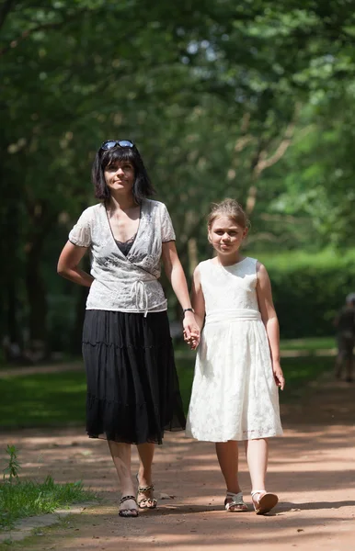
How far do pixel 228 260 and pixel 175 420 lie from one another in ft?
3.37

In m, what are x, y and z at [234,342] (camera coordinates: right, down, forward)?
(0.34, 0.40, 14.61)

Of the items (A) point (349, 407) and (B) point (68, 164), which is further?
(B) point (68, 164)

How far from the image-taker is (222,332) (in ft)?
48.2

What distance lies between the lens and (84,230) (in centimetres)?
1480

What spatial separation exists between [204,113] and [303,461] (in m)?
48.7

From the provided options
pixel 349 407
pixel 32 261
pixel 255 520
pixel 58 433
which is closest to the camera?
pixel 255 520

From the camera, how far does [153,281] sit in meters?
14.7

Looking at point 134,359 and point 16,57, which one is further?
point 16,57

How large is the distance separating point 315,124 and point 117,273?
65809 mm

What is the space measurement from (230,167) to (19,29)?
1378 inches

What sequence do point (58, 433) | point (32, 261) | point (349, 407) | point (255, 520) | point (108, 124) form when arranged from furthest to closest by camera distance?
point (32, 261)
point (108, 124)
point (349, 407)
point (58, 433)
point (255, 520)

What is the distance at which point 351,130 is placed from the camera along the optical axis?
67.6 meters

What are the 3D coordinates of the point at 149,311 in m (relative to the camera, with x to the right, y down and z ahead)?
(-0.17, 0.22, 14.59)

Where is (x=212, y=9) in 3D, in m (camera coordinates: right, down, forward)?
(0.49, -3.67, 33.87)

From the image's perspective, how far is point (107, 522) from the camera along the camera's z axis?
13789mm

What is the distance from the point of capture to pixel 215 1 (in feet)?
112

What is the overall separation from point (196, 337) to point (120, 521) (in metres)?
1.15

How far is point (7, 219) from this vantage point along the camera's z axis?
70937 mm

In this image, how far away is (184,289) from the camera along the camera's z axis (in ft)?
48.1

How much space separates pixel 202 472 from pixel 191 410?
526 centimetres

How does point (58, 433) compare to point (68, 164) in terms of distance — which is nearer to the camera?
point (58, 433)

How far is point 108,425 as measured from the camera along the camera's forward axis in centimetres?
1440
